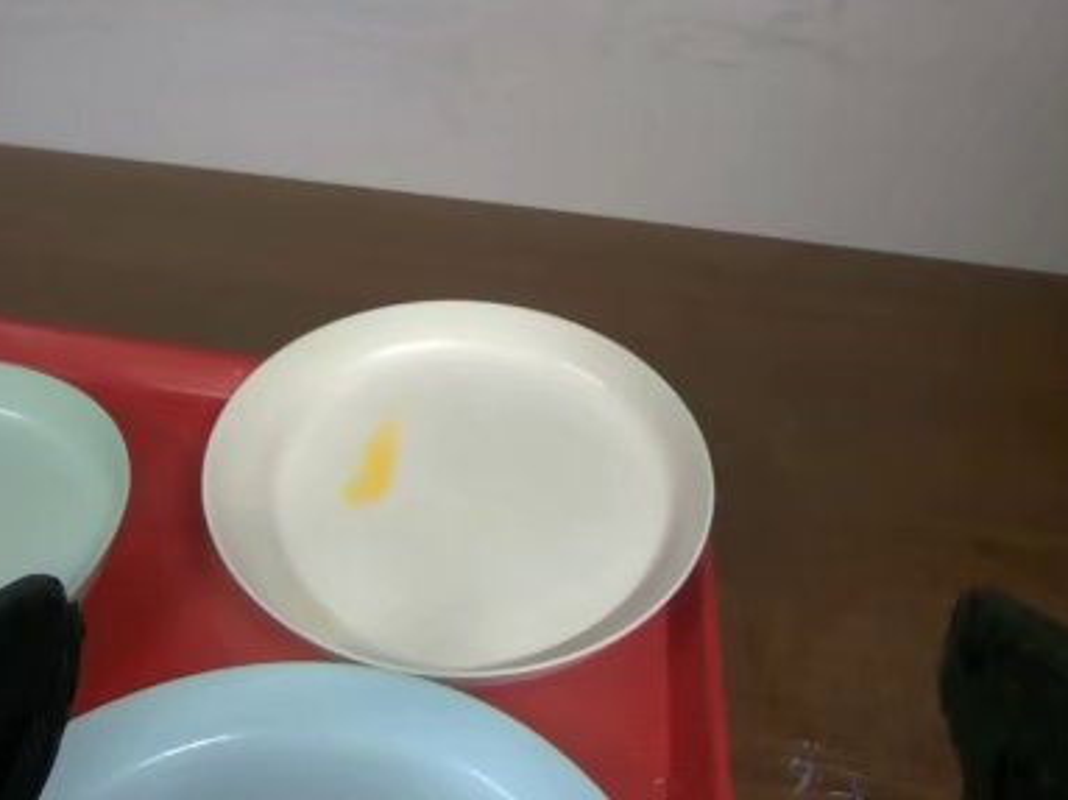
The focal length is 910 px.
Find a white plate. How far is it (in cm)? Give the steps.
Location: (467, 575)
Endpoints: (204, 490), (712, 490)
Size in pixels = 712 - 204 = 508 px
Physical size ~ 18.6 cm
Depth = focal length * physical size / size in pixels = 910 * 18.6 / 508 = 33.3 cm
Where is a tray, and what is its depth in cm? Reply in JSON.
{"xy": [628, 712], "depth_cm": 28.1}
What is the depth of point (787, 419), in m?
0.434
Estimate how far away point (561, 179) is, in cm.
62.0
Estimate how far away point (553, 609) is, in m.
0.310
